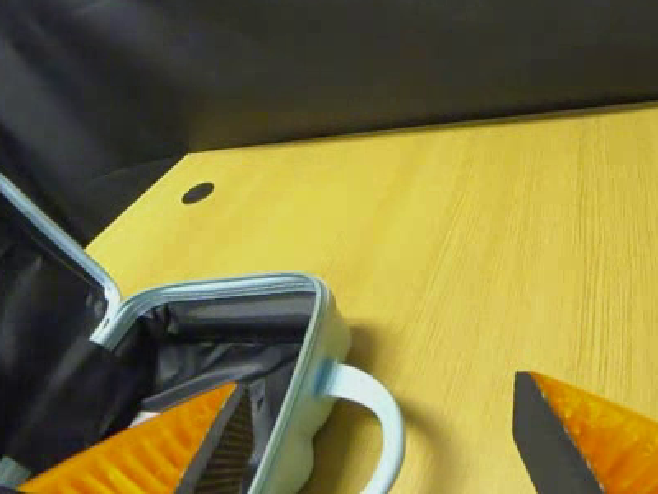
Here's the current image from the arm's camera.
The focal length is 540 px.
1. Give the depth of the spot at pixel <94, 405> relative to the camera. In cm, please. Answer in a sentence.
In camera coordinates, the spot at pixel <94, 405> has a depth of 40.6 cm.
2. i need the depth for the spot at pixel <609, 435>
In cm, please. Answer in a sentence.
The camera is separated from the spot at pixel <609, 435> by 10.6 cm.
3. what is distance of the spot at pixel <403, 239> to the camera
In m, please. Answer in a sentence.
The spot at pixel <403, 239> is at a depth of 0.525 m.
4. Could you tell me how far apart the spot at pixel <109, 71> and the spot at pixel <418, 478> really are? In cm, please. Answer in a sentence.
distance from the spot at pixel <109, 71> to the spot at pixel <418, 478> is roughly 78.1 cm
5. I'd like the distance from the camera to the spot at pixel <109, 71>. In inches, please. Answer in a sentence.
In this image, the depth of the spot at pixel <109, 71> is roughly 29.9 in.
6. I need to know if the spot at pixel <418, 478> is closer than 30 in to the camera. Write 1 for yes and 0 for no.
1
